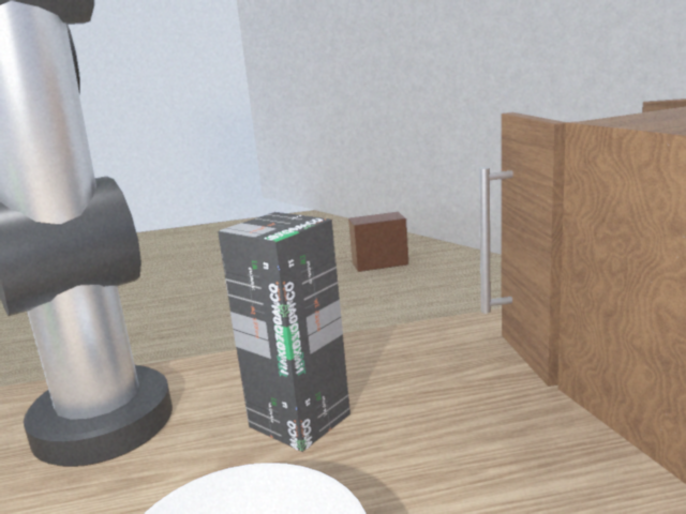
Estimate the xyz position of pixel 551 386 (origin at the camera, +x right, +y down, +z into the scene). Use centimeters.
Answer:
(21.4, 13.2, 61.4)

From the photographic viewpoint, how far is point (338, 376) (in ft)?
1.89

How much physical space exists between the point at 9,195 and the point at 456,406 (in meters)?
0.45

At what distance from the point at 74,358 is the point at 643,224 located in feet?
1.65

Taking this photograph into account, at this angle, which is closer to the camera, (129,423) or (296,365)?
(296,365)

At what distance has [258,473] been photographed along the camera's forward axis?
1.496 ft

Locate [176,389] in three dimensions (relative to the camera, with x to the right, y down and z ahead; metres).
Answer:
(-0.189, 0.150, 0.679)

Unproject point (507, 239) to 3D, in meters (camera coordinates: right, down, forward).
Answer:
(0.184, -0.020, 0.670)

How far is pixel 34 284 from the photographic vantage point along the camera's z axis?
0.51m

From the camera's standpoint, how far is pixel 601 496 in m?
0.47

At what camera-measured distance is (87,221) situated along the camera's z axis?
52.4 centimetres

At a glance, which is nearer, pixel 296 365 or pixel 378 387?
pixel 296 365

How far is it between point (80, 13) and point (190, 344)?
251.8 cm

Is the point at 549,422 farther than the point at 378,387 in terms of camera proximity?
No

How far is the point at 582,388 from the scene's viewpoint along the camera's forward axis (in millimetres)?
573

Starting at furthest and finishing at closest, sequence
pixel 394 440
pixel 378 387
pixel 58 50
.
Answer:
1. pixel 378 387
2. pixel 394 440
3. pixel 58 50

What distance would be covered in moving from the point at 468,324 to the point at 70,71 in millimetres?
532

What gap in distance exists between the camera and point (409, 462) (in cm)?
52.4

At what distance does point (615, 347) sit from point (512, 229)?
179mm

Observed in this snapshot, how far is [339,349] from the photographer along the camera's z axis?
0.57 meters

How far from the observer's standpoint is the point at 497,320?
0.77m

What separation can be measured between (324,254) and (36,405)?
13.20 inches

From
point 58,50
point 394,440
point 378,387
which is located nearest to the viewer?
point 58,50
